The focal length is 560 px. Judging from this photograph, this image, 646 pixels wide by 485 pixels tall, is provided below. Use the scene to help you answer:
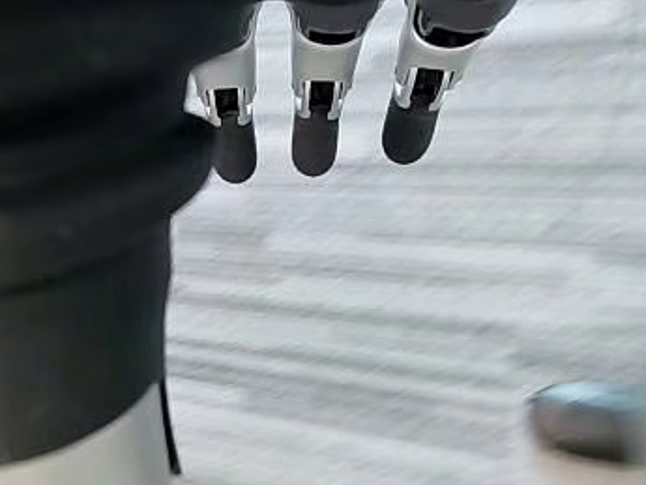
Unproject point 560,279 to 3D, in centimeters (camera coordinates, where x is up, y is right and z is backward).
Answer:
(-3.4, 21.8, -54.9)

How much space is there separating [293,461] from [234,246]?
238 mm

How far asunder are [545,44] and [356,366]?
376 mm

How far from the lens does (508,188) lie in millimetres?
573

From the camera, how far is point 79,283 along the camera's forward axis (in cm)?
5.5

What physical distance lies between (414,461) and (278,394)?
0.150 metres

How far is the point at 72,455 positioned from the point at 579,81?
0.602 metres

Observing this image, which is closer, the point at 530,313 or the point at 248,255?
the point at 530,313

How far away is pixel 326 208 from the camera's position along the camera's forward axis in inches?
24.65

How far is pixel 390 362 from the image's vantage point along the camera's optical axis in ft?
1.906

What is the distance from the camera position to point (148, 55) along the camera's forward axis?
52 mm

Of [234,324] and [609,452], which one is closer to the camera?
[609,452]

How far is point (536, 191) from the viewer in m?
0.565

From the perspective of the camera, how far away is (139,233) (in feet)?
0.194

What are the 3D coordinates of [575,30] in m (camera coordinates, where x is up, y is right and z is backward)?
(0.209, 0.247, -0.573)

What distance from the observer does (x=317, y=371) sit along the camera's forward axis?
1.970ft

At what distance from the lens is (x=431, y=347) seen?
0.571 metres

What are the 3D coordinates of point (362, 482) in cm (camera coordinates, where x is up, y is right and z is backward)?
(-23.2, 3.7, -56.9)

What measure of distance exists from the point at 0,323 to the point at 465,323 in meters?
0.545
